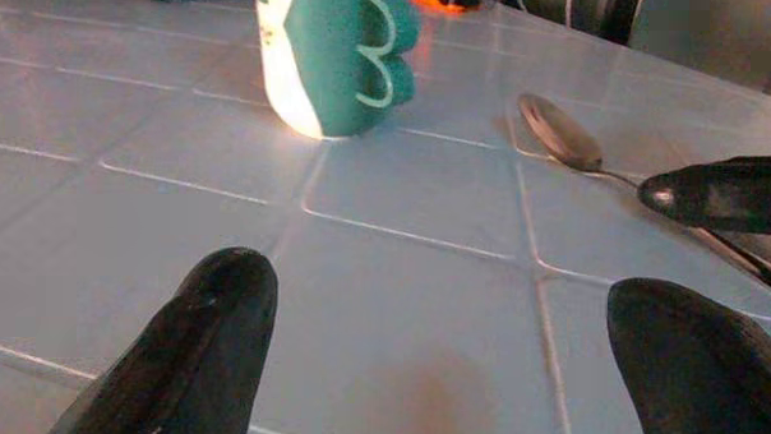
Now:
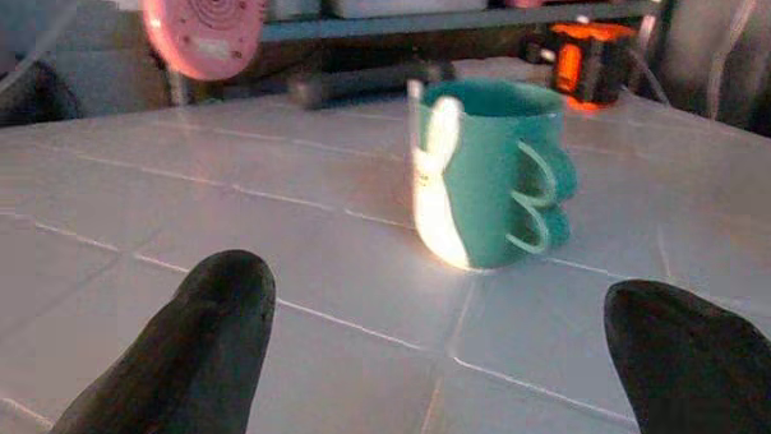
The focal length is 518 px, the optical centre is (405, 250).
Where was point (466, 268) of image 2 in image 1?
[319, 137]
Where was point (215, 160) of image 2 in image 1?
[35, 43]
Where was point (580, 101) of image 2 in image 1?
[443, 3]
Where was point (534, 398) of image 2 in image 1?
[381, 238]
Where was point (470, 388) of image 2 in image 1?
[318, 233]
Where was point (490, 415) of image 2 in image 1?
[338, 253]
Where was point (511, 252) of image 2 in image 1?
[362, 114]
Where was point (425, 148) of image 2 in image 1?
[267, 0]
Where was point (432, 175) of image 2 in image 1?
[275, 30]
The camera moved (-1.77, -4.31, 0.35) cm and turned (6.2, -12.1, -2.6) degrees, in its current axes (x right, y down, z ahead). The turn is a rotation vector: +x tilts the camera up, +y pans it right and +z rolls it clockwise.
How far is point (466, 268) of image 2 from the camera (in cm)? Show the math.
Same point in image 1: (319, 137)
Lens distortion: small
With the camera's turn undone = (319, 137) rotated by (-6.2, 12.1, 2.6) degrees = (434, 195)
Shift in y = 195 - 268 = -73 px
Pixels from centre = 195 - 250 = -55 px
Depth = (focal length · move down - pixels from centre · move ahead) / shift = (518 · (-4.31) - (-55) · 0.35) / (-73) = (-2232.58 - (-19.25)) / (-73) = -2213.33 / (-73) = 30.3 cm
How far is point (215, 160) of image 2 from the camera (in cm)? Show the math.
Same point in image 1: (35, 43)
Lens distortion: small
With the camera's turn undone = (35, 43) rotated by (-6.2, 12.1, 2.6) degrees = (197, 113)
Shift in y = 113 - 160 = -47 px
Pixels from centre = 113 - 250 = -137 px
Depth = (focal length · move down - pixels from centre · move ahead) / shift = (518 · (-4.31) - (-137) · 0.35) / (-47) = (-2232.58 - (-47.95)) / (-47) = -2184.63 / (-47) = 46.5 cm
